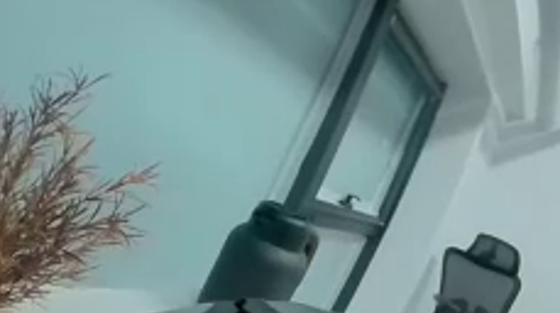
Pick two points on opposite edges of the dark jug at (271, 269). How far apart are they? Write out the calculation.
Actual span: about 13.1 cm
Opposite edges: (222, 245), (299, 283)
Span in the image = sqrt((299 - 222)^2 + (283 - 245)^2) = 86 px
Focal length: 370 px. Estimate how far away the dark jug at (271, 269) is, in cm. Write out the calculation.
Depth = focal length * actual span / span in the image = 370 * 13.1 / 86 = 56.4 cm
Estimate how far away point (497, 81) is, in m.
2.016
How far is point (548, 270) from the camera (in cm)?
194.4
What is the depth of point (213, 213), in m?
1.128
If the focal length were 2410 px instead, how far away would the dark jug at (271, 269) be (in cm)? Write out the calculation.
Depth = focal length * actual span / span in the image = 2410 * 13.1 / 86 = 367.1 cm
